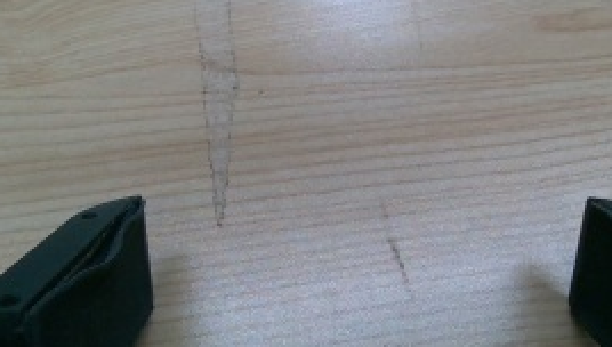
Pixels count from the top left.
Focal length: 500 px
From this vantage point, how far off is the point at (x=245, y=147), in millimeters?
approximately 119 millimeters
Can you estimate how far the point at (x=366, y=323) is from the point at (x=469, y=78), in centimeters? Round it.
approximately 7 centimeters
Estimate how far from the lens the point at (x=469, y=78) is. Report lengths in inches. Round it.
approximately 5 inches
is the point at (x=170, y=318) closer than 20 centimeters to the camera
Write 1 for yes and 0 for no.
1
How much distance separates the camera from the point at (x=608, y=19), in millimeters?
approximately 137 millimeters
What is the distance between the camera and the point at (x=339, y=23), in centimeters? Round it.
approximately 14 centimeters
